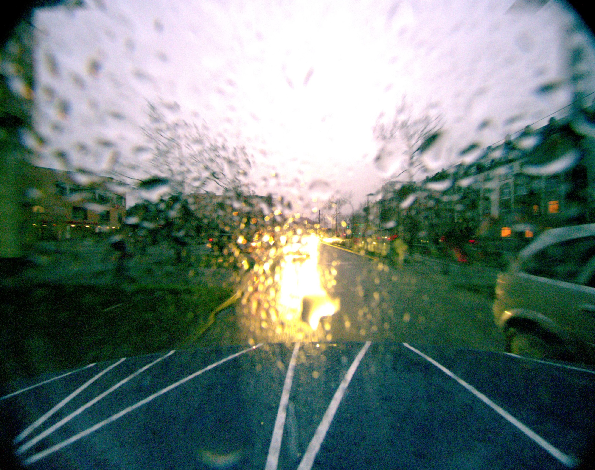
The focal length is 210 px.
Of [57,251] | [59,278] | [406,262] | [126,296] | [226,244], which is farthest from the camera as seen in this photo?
[57,251]

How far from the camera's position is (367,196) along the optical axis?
1650cm

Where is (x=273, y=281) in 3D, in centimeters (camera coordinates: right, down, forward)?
(-94, 165, 777)

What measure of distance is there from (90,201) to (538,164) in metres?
81.1

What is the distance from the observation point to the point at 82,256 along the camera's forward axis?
45.1 feet

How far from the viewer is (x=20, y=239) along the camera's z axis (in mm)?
9457

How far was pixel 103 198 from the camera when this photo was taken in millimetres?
50327

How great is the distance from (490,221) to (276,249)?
44.4 metres

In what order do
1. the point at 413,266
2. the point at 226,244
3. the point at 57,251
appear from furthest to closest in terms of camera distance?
the point at 57,251
the point at 226,244
the point at 413,266

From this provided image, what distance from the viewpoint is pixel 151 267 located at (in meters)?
10.1

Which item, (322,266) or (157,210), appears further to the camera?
(157,210)

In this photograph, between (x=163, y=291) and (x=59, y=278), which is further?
(x=59, y=278)

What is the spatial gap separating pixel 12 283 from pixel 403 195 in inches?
3389

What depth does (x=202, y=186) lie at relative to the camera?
10.4m

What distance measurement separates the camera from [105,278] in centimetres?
751

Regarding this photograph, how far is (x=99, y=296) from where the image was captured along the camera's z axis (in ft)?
17.3

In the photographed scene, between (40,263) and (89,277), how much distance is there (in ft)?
19.7

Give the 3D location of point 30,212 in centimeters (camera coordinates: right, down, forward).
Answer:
(-1248, -115, 971)

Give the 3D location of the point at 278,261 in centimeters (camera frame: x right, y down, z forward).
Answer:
(-130, 157, 1358)

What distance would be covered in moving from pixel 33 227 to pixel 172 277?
8096mm

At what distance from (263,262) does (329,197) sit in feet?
82.7

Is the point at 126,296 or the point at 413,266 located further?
the point at 413,266

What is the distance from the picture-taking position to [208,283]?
7299 millimetres
